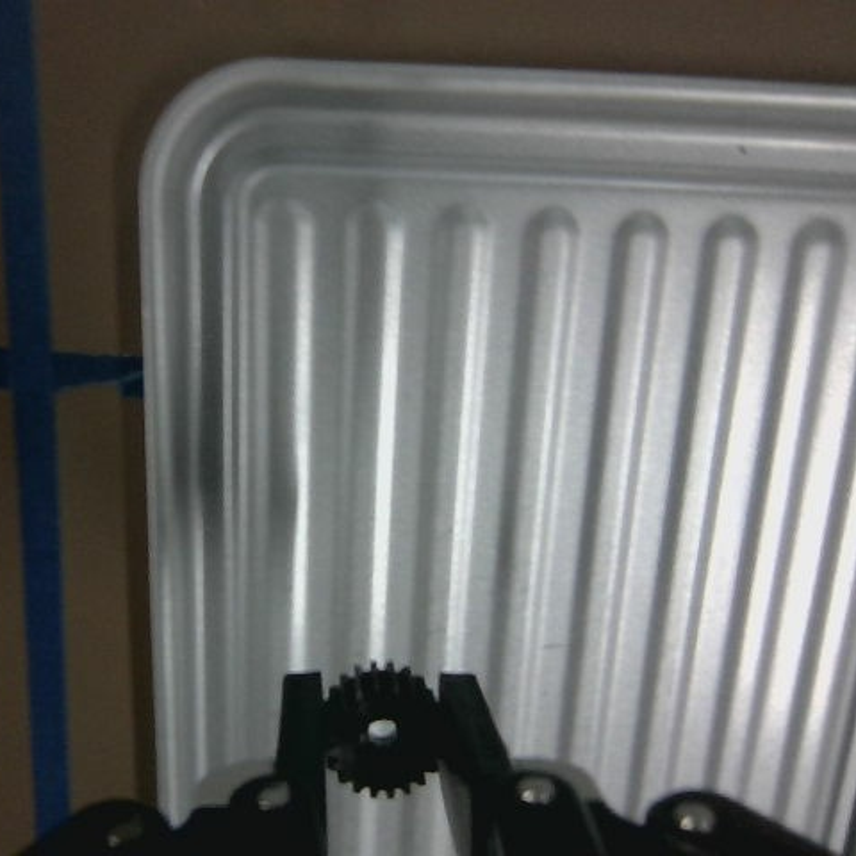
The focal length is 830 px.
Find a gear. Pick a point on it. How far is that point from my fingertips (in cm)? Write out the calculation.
Where the fingertips would meet: at (380, 726), depth ≈ 16.0 cm
Gear: at (380, 708), depth ≈ 15.0 cm
Forward = object depth − fingertip depth = 15.0 − 16.0 = -1.0 cm
Right of the fingertips ≈ -0.1 cm
Down from the fingertips ≈ -0.7 cm
Total distance = √(forward² + right² + down²) = √((-1.0)² + (-0.1)² + (-0.7)²) = 1.2 cm
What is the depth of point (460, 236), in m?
0.187
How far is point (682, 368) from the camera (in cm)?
19.4
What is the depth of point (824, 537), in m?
0.204
